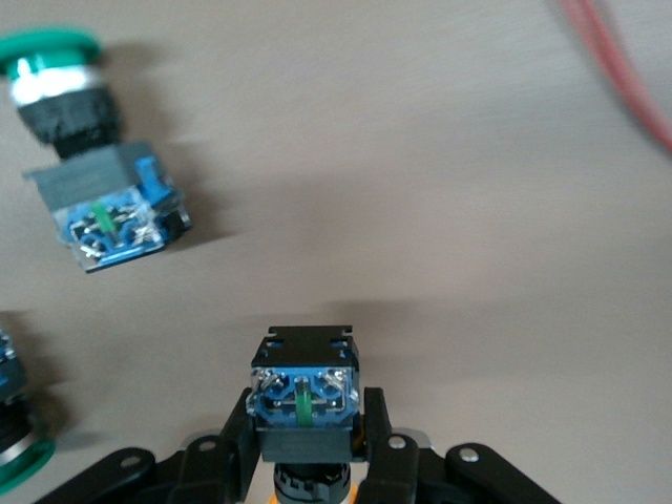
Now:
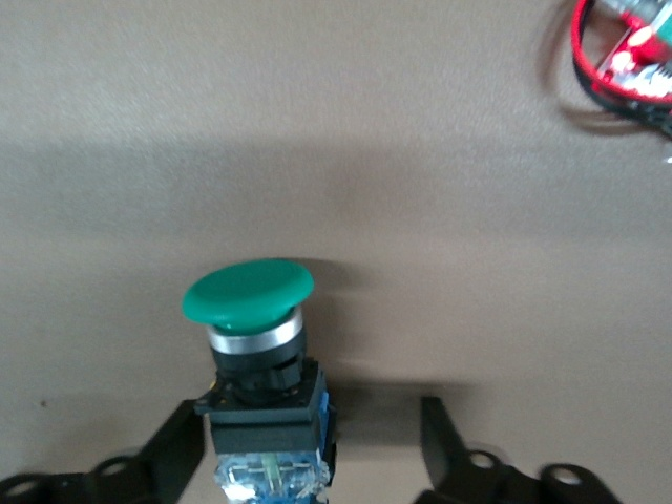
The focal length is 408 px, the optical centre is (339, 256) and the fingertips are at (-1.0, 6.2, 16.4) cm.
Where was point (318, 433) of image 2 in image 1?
[135, 179]
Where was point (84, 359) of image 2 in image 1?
out of view
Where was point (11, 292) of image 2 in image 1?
out of view
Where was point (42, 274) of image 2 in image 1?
out of view
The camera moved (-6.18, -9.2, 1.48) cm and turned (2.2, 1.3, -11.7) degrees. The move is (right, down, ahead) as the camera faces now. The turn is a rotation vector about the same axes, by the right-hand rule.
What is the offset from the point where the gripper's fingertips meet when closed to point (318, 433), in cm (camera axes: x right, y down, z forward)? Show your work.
In image 1: (135, 179)
Lens distortion: small
With the camera's turn undone = (135, 179) rotated by (-2.2, -1.3, 11.7) degrees = (144, 154)
Shift in y = 154 - 433 = -279 px
Pixels from centre = 154 - 256 = -102 px
Depth = (focal length * move down - pixels from centre * move ahead) / shift = (408 * (-9.2) - (-102) * 1.48) / (-279) = (-3753.6 - (-150.96)) / (-279) = -3602.64 / (-279) = 12.9 cm
Right of the camera = (x - centre x) * depth / focal length = (318 - 339) * 12.9 / 408 = -0.7 cm
Down from the camera = (y - centre y) * depth / focal length = (433 - 256) * 12.9 / 408 = 5.6 cm
Offset = (right, down, depth) - fingertips = (-0.7, 5.6, 12.9) - (-1.0, 6.2, 16.4) = (0.3, -0.6, -3.5) cm
Would closing now pinch that exact spot? maybe
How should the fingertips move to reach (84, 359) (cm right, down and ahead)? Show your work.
In image 1: out of view, so can't triangulate
Depth by eye ≈ 15.2 cm
Right of the camera = (x - centre x) * depth / focal length = (84 - 339) * 15.2 / 408 = -9.5 cm
Down from the camera = (y - centre y) * depth / focal length = (359 - 256) * 15.2 / 408 = 3.8 cm
Offset = (right, down, depth) - fingertips = (-9.5, 3.8, 15.2) - (-1.0, 6.2, 16.4) = (-8.5, -2.4, -1.2) cm
Would closing now pinch that exact spot? no
